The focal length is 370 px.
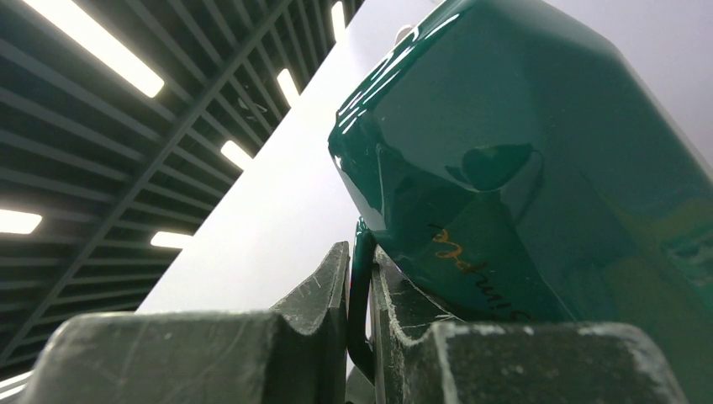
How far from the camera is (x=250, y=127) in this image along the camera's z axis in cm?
358.8

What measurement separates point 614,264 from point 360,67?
86.0 cm

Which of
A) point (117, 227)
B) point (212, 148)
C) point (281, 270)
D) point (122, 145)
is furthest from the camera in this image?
point (212, 148)

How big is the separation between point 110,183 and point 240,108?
4.141 ft

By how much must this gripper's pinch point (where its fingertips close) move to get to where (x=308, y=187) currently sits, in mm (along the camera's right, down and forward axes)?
(-114, -68, 632)

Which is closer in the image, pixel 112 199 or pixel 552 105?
pixel 552 105

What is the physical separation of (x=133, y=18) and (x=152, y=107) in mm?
612

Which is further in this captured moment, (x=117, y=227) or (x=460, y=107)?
(x=117, y=227)

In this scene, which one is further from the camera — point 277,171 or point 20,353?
point 20,353

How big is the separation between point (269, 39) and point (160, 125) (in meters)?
1.237

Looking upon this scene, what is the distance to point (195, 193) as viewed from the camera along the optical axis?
341.3 centimetres

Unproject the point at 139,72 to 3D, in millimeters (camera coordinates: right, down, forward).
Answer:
(-1539, -920, 2481)

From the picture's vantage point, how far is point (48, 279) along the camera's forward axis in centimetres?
259.8

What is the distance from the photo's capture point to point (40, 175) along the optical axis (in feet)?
7.404

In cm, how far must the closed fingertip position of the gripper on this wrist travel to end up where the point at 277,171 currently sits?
72.7

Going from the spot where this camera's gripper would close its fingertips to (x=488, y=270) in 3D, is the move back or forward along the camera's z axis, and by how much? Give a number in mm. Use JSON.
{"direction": "back", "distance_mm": 60}

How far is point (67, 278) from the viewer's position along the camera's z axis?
2.642m

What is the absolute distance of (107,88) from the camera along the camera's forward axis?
2363 millimetres

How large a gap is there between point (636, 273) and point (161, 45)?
3.061 metres

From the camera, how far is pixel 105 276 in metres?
2.994

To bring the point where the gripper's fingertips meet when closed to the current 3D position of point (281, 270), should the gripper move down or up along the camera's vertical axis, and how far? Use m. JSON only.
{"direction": "down", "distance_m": 0.098}

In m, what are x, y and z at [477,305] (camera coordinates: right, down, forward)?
(0.030, 0.025, 0.094)

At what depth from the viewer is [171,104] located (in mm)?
2817

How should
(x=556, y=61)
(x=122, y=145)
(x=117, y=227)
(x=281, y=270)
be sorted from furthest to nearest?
(x=117, y=227) → (x=122, y=145) → (x=281, y=270) → (x=556, y=61)

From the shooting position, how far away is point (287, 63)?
11.737 feet

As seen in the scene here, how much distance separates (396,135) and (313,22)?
3.974 m

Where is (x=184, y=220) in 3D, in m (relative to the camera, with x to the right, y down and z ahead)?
(-1.715, 0.133, 3.488)
